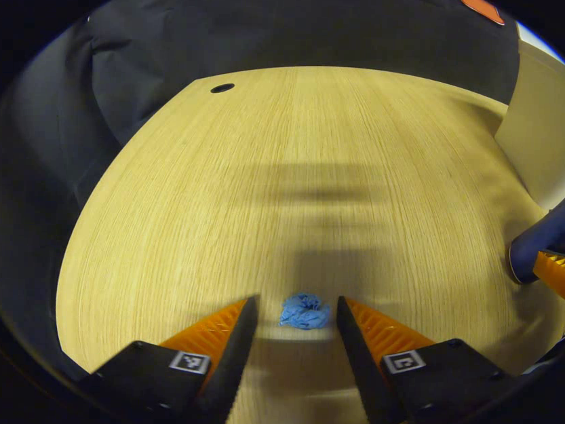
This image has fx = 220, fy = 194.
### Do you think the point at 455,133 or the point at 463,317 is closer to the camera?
In the comparison between the point at 455,133 and the point at 463,317, the closer to the camera is the point at 463,317.

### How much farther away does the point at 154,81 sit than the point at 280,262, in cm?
The depth of the point at 154,81 exceeds that of the point at 280,262 by 31.6 centimetres.

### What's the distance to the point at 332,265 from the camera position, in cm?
The point at 332,265 appears at a camera distance of 16.1 centimetres.

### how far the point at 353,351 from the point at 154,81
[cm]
From the point at 353,351 to the point at 154,81 it is 82.0 centimetres.

